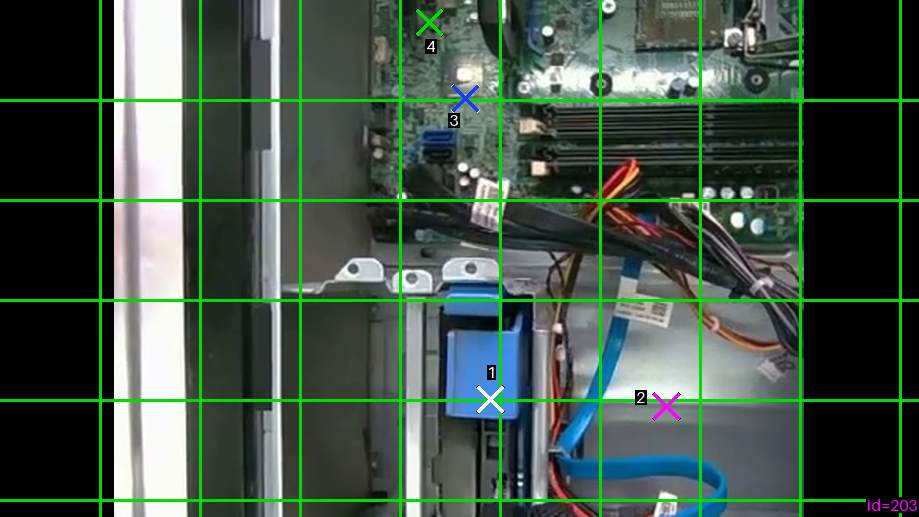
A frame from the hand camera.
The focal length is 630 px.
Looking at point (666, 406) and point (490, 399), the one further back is point (666, 406).
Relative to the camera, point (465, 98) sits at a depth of 32.8 centimetres.
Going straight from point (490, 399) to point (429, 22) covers 22.0 centimetres.
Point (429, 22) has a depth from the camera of 32.9 centimetres.
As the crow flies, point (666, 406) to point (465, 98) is 19.4 centimetres.
